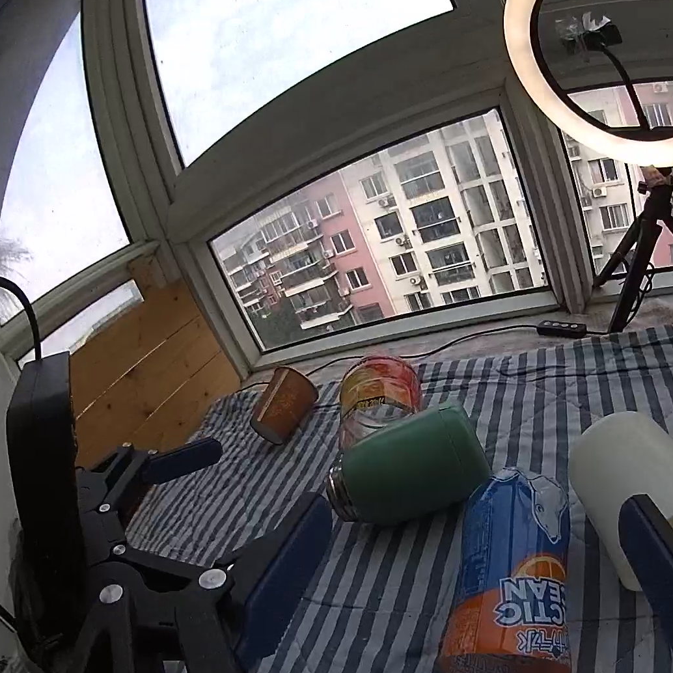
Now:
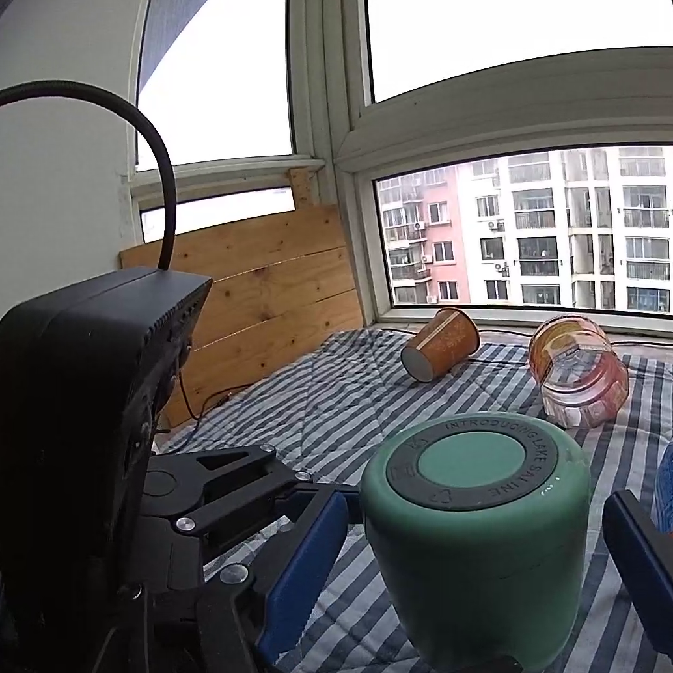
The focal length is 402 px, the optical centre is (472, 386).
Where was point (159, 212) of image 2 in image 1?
[30, 353]
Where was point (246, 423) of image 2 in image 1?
[153, 526]
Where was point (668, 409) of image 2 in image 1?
[485, 423]
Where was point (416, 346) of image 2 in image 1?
[257, 418]
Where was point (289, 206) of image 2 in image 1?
[138, 298]
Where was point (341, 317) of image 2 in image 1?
[216, 383]
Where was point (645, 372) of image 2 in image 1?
[470, 379]
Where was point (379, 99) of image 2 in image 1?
[187, 164]
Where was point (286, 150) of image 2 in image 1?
[123, 243]
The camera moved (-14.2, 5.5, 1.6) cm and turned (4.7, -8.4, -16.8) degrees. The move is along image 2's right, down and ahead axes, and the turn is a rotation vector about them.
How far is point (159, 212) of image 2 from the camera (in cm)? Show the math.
Match in image 1: (30, 353)
Lens distortion: too large to triangulate
Estimated depth ≈ 45.6 cm
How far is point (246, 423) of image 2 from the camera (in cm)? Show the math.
Match in image 1: (153, 526)
Lens distortion: too large to triangulate
Estimated depth ≈ 43.8 cm
